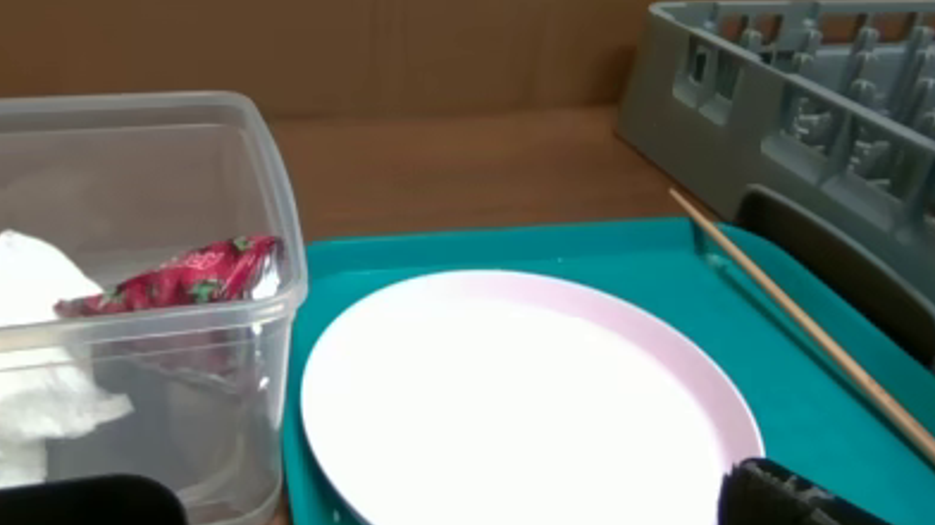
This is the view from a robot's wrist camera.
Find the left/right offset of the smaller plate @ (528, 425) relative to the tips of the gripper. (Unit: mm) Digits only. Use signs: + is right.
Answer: +75
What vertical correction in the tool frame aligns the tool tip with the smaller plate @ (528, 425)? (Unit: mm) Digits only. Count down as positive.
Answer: +155
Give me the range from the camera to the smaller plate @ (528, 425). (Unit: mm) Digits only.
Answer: 331
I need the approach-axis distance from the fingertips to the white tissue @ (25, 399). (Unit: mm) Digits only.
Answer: 118
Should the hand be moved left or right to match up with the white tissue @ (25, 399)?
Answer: left
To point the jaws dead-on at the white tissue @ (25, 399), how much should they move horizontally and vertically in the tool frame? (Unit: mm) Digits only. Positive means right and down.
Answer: [-101, +84]
